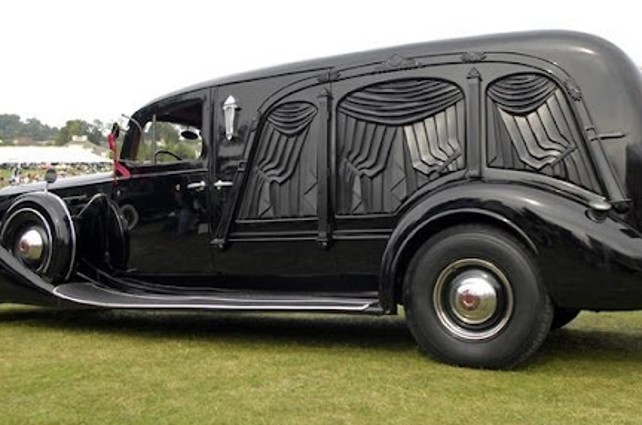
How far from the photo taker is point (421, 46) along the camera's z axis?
500 centimetres

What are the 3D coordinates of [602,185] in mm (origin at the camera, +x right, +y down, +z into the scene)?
(1658, -162, 4275)

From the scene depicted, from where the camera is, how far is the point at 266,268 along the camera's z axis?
18.3ft

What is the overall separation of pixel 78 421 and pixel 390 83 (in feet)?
9.66

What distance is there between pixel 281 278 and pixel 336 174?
90cm

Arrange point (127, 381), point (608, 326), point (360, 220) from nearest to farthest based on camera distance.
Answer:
point (127, 381) < point (360, 220) < point (608, 326)

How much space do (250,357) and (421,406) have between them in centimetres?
161

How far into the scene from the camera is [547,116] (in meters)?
4.50

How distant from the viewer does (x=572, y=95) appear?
4408mm

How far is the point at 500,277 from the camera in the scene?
4372mm

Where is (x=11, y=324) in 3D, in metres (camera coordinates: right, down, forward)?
(-2.65, 0.96, 6.44)

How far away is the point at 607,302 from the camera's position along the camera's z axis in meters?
4.15

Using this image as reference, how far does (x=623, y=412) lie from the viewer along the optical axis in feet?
11.3

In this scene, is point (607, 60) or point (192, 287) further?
point (192, 287)

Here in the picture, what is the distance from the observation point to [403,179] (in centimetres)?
498

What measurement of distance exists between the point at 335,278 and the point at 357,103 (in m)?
1.26

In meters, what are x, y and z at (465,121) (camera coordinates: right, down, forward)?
(0.94, -0.59, 4.74)

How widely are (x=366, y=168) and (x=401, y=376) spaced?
5.09 feet

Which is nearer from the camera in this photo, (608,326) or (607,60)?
(607,60)

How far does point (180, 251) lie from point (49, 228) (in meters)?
1.17

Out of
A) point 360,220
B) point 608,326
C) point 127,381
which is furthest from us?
point 608,326

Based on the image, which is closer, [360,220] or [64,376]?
[64,376]

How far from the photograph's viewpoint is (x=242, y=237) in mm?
5647
